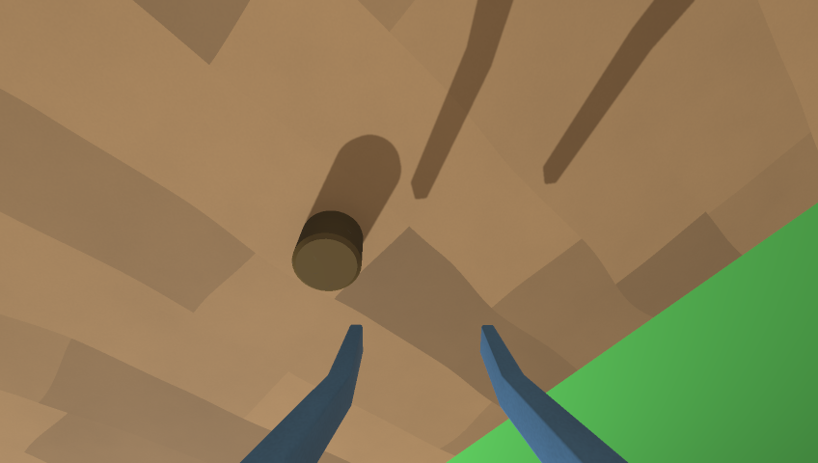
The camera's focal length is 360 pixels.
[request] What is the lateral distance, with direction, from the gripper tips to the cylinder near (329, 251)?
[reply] Left 3.2 centimetres.
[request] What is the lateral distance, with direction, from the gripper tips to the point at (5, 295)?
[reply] Left 16.8 centimetres.
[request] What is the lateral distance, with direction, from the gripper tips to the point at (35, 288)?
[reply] Left 15.5 centimetres.
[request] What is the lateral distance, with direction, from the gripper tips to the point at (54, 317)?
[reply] Left 15.4 centimetres.
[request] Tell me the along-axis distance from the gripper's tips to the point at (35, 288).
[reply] 2.0 centimetres.
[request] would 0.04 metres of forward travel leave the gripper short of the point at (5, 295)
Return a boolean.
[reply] False
